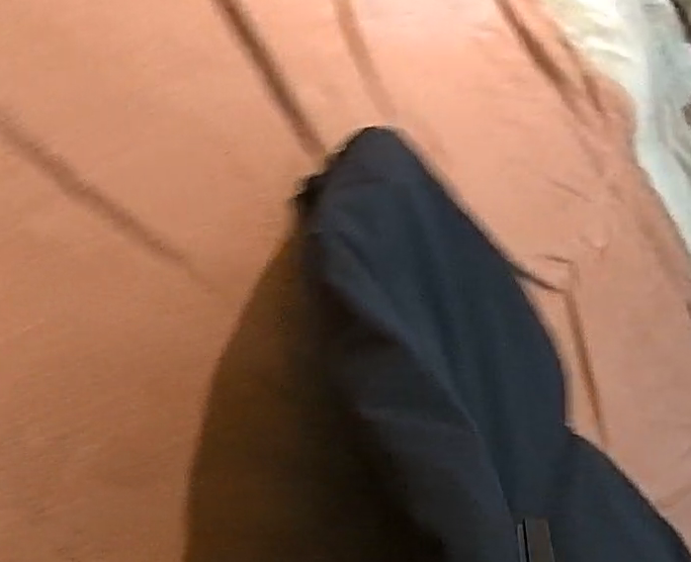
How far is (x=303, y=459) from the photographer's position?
23.3 cm

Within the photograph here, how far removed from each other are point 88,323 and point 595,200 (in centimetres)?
56.5

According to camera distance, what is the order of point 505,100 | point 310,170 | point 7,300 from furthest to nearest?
point 505,100
point 310,170
point 7,300

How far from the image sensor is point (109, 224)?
0.216 m

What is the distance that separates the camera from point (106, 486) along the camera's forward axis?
176 mm

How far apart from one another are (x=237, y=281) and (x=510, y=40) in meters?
0.506

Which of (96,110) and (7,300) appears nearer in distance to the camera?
(7,300)

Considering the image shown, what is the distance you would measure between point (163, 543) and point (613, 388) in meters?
0.443

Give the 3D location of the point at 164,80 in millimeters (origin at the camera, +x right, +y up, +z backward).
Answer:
(-85, 91, -259)

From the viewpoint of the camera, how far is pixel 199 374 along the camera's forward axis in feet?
0.719

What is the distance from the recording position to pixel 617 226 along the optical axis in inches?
25.41

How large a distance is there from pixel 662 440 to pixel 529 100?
15.14 inches

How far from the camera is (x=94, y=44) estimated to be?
0.233 m

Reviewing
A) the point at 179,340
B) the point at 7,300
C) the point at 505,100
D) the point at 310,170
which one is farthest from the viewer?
the point at 505,100

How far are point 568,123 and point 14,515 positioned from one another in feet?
2.180

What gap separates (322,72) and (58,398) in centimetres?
24.9

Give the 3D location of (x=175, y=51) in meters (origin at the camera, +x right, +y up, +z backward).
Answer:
(-0.085, 0.110, -0.271)

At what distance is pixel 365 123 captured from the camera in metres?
0.366

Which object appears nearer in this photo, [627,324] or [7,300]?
[7,300]

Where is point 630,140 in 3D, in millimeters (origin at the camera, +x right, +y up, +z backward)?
(413, 223, -826)

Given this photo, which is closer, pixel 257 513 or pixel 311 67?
pixel 257 513

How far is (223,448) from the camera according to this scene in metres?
0.213

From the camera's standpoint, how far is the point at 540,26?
0.705 metres
